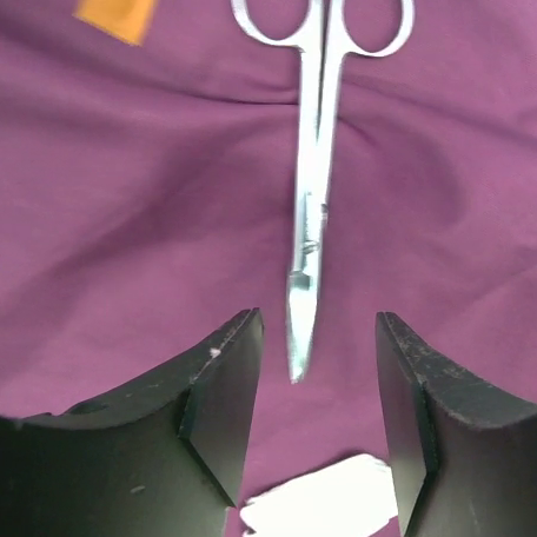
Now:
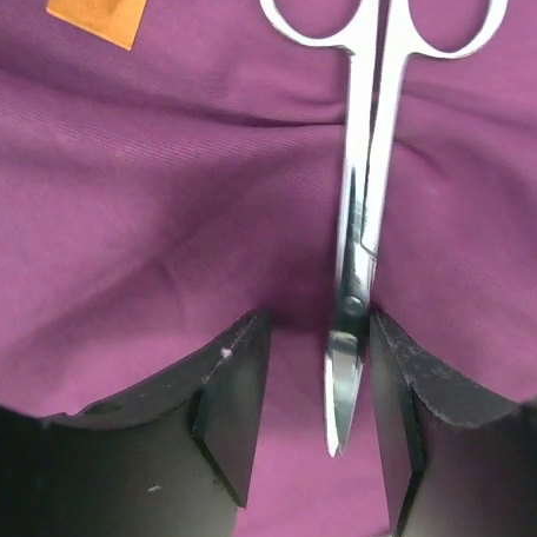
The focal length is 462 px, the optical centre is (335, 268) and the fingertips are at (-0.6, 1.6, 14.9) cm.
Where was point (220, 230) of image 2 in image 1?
[203, 184]
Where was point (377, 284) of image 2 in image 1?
[326, 229]
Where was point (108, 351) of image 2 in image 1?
[108, 293]
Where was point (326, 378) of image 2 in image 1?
[287, 314]
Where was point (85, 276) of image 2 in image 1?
[98, 218]
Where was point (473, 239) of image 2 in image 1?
[399, 192]
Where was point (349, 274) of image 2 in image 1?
[305, 223]
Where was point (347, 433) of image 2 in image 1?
[308, 358]
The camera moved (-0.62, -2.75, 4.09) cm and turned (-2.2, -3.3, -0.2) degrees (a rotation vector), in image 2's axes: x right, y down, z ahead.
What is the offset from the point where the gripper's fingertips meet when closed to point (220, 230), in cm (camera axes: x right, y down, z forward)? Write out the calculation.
Same point in image 1: (203, 184)
Lens distortion: small
Corrected for the turn = (203, 184) rotated by (2.2, 3.3, 0.2) degrees = (231, 166)
Parallax in y = 166 - 230 = -64 px
Pixels from centre = 166 - 268 = -102 px
Depth = (focal length * move down - pixels from centre * move ahead) / parallax = (462 * (-2.75) - (-102) * 4.09) / (-64) = (-1270.5 - (-417.18)) / (-64) = -853.32 / (-64) = 13.3 cm
Right of the camera = (x - centre x) * depth / focal length = (220 - 335) * 13.3 / 462 = -3.3 cm
Down from the camera = (y - centre y) * depth / focal length = (230 - 268) * 13.3 / 462 = -1.1 cm
From the fingertips = (right, down, depth) - fingertips = (-3.3, -1.1, 13.3) - (-0.6, 1.6, 14.9) = (-2.7, -2.7, -1.6) cm
Between the fingers? no
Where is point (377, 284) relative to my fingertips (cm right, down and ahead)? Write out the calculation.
Same point in image 1: (326, 229)
Lens distortion: small
Corrected for the turn = (326, 229) rotated by (2.2, 3.3, 0.2) degrees = (353, 211)
Parallax in y = 211 - 284 = -73 px
Pixels from centre = 211 - 268 = -57 px
Depth = (focal length * move down - pixels from centre * move ahead) / parallax = (462 * (-2.75) - (-57) * 4.09) / (-73) = (-1270.5 - (-233.13)) / (-73) = -1037.37 / (-73) = 14.2 cm
Right of the camera = (x - centre x) * depth / focal length = (377 - 335) * 14.2 / 462 = 1.3 cm
Down from the camera = (y - centre y) * depth / focal length = (284 - 268) * 14.2 / 462 = 0.5 cm
From the fingertips = (right, down, depth) - fingertips = (1.3, 0.5, 14.2) - (-0.6, 1.6, 14.9) = (1.9, -1.1, -0.7) cm
Between the fingers? maybe
